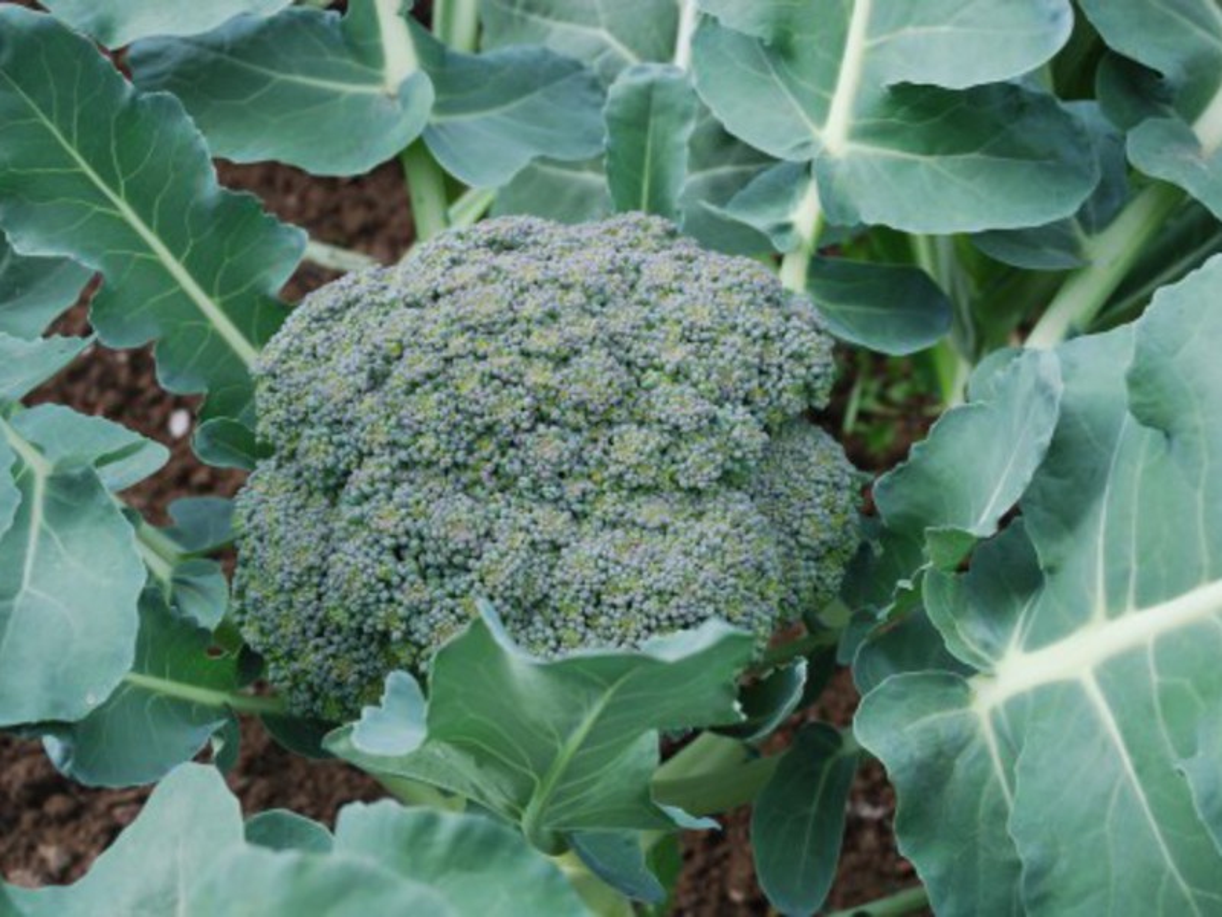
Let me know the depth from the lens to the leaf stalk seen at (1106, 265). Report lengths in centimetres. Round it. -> about 82 centimetres
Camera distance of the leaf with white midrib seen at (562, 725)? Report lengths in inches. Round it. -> about 26 inches
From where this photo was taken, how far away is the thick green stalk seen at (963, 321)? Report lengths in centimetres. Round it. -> about 89 centimetres
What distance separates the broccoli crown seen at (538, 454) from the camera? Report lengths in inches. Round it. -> about 29 inches
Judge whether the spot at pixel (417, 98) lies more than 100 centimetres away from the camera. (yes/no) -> no
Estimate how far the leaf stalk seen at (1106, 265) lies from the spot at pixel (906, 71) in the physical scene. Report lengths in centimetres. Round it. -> about 10 centimetres
